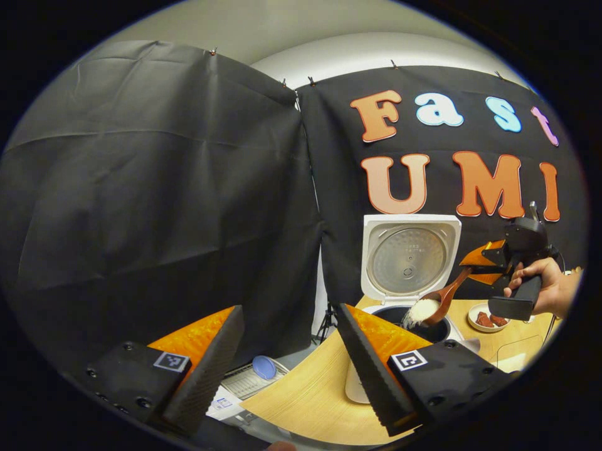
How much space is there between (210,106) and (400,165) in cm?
86.4

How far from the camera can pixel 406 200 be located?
84.5cm

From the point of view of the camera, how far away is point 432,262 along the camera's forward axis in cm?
40.0

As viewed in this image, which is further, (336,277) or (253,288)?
(336,277)

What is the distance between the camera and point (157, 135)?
407mm

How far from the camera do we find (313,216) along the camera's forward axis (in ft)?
3.601

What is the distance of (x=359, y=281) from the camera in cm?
109.7

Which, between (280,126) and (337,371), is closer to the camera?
(337,371)

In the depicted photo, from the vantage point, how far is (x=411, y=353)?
6.6cm

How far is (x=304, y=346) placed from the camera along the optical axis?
120.3 centimetres

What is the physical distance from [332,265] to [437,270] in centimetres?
78.1

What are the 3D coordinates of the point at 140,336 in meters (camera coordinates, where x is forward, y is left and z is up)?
(0.350, 0.454, -0.365)

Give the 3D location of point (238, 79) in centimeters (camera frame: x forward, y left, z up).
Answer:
(67.5, 27.5, 78.9)

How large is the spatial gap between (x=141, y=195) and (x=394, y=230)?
621 mm

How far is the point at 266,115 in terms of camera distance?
0.848 m

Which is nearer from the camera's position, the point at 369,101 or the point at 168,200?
the point at 168,200

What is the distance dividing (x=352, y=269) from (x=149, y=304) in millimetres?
1015
